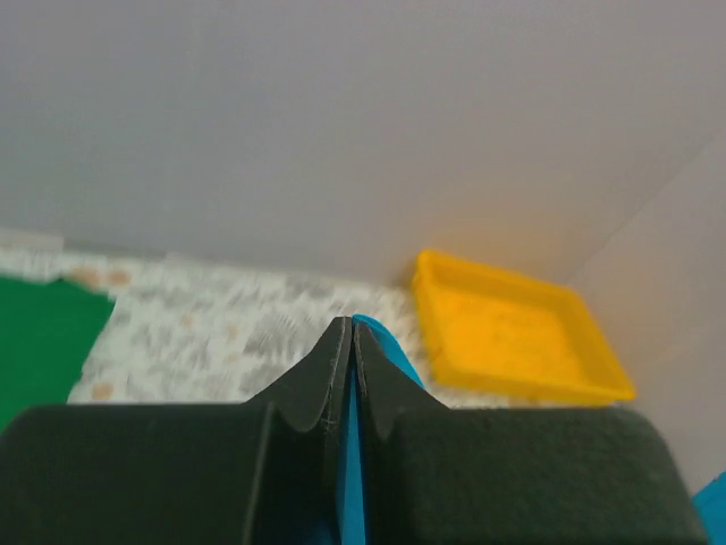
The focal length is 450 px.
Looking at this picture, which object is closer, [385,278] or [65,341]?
[65,341]

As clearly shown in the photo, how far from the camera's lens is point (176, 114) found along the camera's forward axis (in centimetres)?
50.9

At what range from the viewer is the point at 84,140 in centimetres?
50.4

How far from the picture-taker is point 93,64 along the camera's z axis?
0.451 meters

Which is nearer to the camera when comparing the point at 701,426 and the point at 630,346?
the point at 701,426

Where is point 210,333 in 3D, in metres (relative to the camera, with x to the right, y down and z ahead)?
(-0.185, 0.073, 0.573)

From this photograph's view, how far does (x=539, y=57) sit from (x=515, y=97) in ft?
0.179

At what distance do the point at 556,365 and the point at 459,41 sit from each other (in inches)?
22.92

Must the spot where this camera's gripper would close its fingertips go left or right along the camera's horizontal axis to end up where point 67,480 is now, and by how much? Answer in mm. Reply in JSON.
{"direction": "left", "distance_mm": 18}

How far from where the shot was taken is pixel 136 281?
1.917 feet

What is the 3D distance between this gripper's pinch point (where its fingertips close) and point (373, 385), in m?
0.060

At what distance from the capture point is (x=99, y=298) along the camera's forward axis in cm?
52.0

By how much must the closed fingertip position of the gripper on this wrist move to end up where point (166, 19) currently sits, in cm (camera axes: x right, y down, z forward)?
(-18.6, -27.3, 28.9)

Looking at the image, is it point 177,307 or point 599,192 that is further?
point 599,192

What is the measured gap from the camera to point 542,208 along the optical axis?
779 mm

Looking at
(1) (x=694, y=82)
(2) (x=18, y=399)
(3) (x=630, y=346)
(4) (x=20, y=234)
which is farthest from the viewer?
(3) (x=630, y=346)

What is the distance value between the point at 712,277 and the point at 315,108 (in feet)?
2.289

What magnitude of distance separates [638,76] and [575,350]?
488 millimetres

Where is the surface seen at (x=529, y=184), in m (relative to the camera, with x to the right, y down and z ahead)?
(0.288, -0.151, 0.729)

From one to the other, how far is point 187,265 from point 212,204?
9.8cm

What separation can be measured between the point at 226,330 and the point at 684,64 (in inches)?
29.30

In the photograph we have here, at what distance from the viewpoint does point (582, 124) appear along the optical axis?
664mm

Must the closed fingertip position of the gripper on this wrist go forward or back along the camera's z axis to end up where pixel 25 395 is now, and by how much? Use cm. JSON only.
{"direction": "forward", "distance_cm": 27.0}

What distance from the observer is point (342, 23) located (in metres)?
0.482

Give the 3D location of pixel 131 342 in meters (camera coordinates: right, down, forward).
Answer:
(-0.262, 0.077, 0.520)

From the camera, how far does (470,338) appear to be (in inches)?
30.33

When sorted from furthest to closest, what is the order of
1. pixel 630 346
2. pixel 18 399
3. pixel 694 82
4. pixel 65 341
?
pixel 630 346, pixel 694 82, pixel 65 341, pixel 18 399
